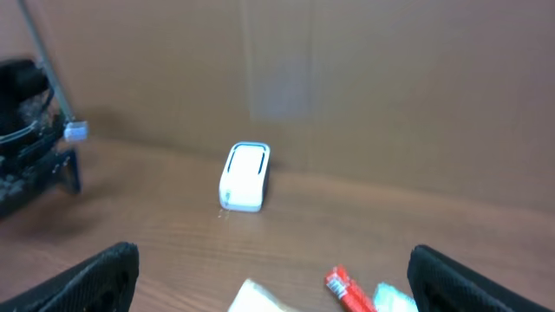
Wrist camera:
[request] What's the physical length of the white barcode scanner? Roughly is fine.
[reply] 16 centimetres
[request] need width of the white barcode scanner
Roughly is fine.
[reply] 9 centimetres
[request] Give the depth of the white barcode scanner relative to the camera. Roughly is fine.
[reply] 57 centimetres
